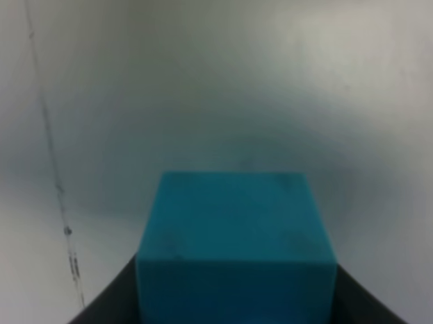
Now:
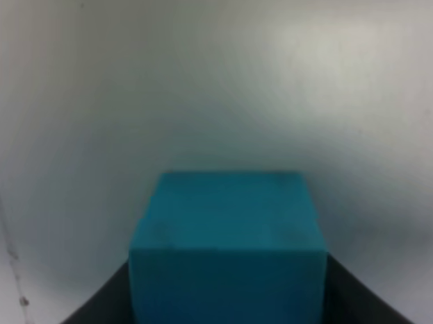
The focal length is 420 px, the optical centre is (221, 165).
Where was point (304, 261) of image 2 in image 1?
moved
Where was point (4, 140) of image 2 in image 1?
[60, 90]
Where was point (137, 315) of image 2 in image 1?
on the gripper
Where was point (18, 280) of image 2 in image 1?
[64, 212]
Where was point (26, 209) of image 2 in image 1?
[75, 149]
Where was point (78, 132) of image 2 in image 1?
[121, 85]
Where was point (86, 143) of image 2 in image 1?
[126, 95]
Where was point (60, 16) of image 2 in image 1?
out of view
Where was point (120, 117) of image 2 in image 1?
[155, 74]
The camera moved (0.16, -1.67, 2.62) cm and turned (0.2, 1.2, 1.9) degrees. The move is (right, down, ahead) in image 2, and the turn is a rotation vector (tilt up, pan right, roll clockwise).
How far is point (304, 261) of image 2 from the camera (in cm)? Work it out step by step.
Same point in image 1: it moved, so can't triangulate
Depth ≈ 8.9 cm
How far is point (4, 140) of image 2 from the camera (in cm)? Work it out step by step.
Same point in image 1: (60, 90)
Lens distortion: small
Without the rotation = (60, 90) rotated by (-0.2, -1.2, -1.9) degrees = (48, 96)
Parallax in x = 48 - 4 = 44 px
Pixels from centre = 48 - 221 = -173 px
Depth = (focal length · move right - pixels from centre · move ahead) / parallax = (420 · 0.16 - (-173) · 2.62) / 44 = (67.2 - (-453.26)) / 44 = 520.46 / 44 = 11.8 cm
